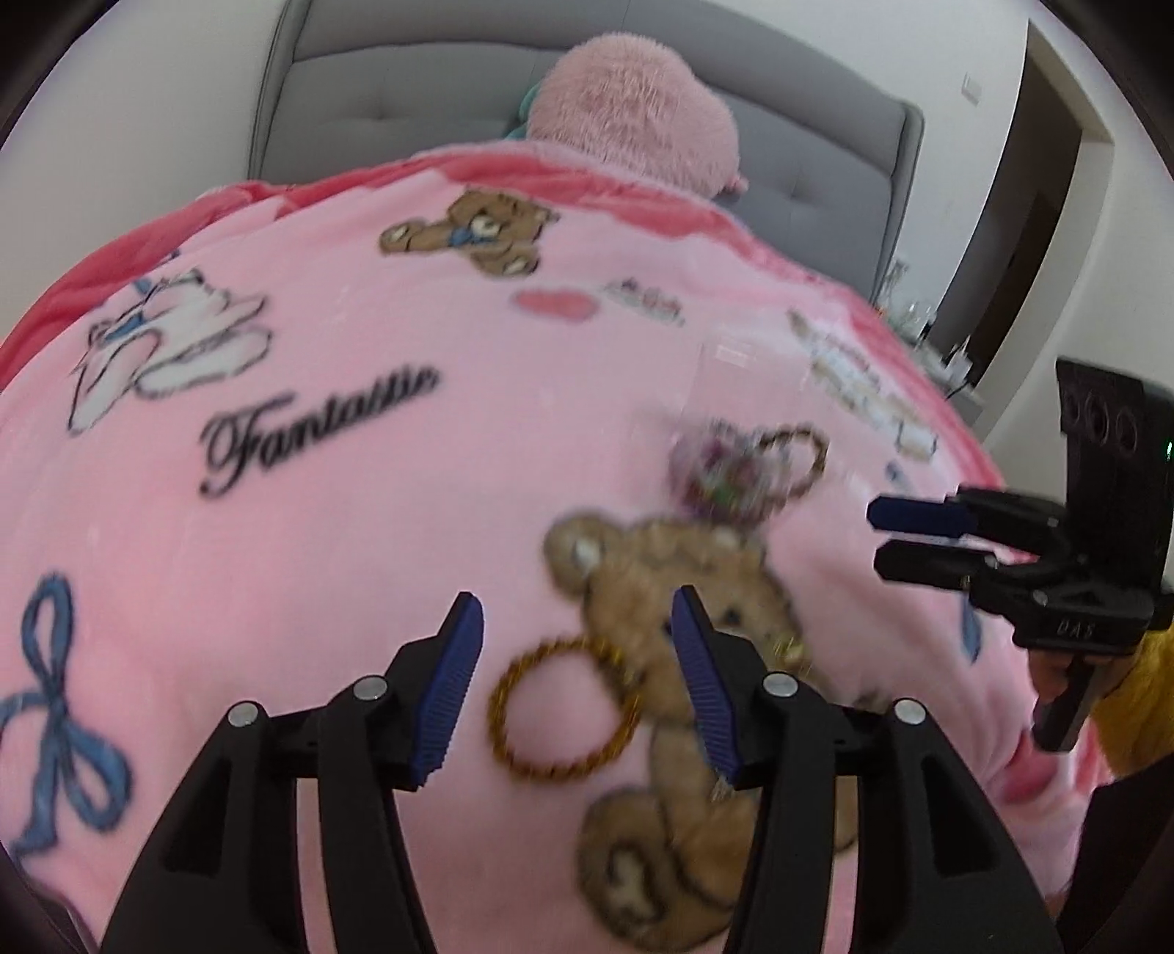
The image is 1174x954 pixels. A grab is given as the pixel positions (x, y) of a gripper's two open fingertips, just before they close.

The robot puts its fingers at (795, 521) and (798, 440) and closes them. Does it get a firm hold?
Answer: Yes

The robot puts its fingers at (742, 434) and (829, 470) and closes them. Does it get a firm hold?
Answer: Yes

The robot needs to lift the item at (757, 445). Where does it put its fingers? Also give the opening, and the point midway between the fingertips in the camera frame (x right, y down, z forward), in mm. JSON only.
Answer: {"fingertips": [[767, 426], [802, 516]], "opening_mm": 80, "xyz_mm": [128, -17, 265]}

